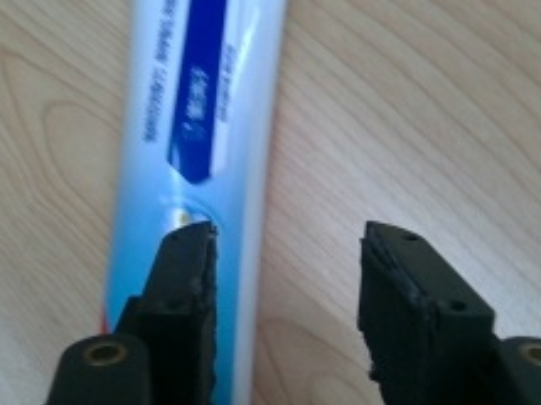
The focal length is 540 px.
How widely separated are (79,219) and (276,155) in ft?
0.208

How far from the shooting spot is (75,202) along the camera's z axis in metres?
0.163

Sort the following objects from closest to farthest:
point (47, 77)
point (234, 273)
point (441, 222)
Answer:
point (234, 273)
point (441, 222)
point (47, 77)

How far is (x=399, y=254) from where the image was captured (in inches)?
3.52

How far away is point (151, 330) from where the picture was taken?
71 mm

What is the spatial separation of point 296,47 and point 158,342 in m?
0.126

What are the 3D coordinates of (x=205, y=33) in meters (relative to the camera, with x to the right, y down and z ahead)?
(-0.018, -0.045, 0.146)

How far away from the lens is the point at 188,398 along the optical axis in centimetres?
7.3

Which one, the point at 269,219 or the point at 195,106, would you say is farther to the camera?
the point at 269,219

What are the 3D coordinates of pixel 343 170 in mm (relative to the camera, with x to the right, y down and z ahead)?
(21, -9, 161)

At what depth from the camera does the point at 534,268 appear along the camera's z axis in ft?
0.487

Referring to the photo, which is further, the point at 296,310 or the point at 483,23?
the point at 483,23

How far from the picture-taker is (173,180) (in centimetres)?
13.3

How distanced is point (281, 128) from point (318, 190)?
0.023m

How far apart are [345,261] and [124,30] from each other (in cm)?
10.7

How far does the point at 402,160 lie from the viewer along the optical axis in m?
0.161

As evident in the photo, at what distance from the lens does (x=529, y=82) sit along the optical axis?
166 millimetres

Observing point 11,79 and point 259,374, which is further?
point 11,79

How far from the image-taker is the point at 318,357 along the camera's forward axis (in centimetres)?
14.5

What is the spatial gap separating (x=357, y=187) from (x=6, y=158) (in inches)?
4.40

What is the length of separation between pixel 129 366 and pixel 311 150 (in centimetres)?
10.9

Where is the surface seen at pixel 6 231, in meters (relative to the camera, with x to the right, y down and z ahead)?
(-0.082, 0.009, 0.161)

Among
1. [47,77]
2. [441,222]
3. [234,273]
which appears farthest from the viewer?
[47,77]
